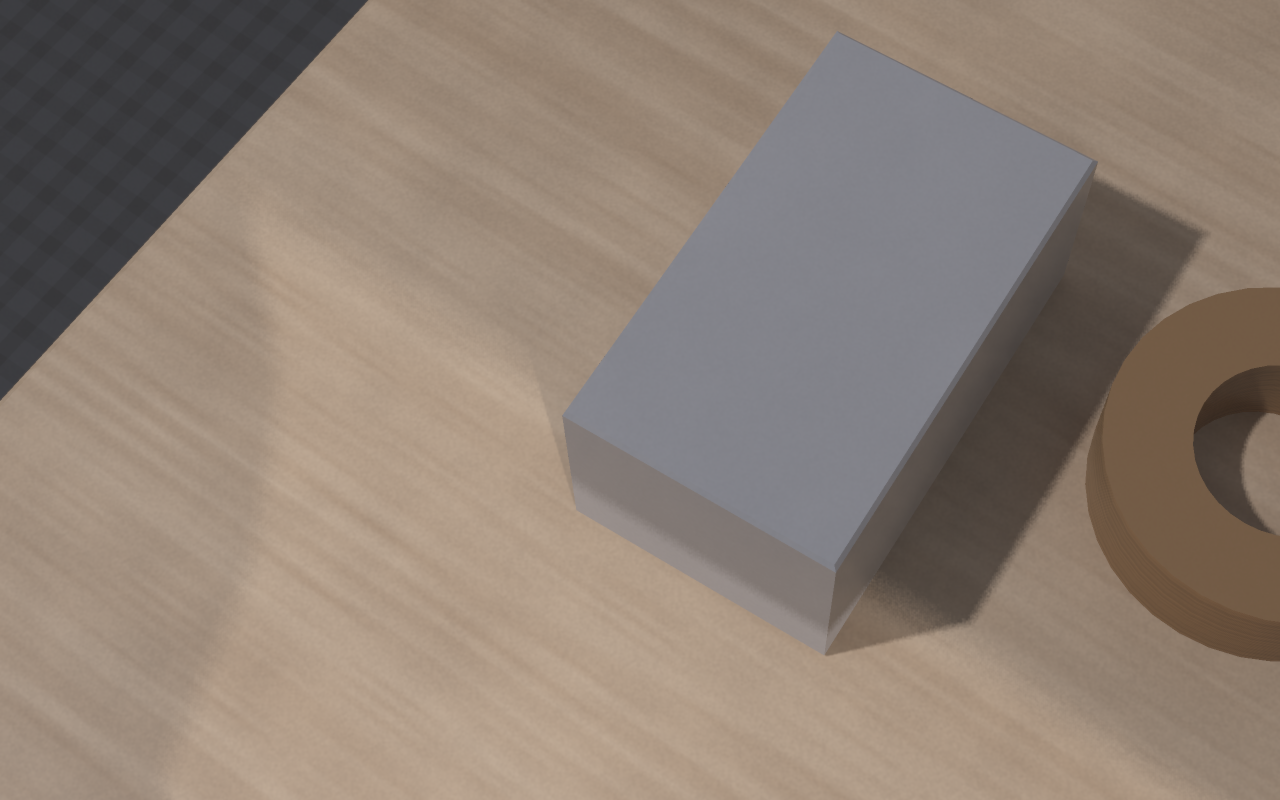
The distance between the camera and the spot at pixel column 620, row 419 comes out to 13.8 inches.
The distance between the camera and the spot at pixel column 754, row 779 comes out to 14.5 inches.
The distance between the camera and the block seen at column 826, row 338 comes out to 14.0 inches.
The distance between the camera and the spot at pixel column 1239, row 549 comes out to 14.3 inches.
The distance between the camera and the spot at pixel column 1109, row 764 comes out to 14.4 inches.
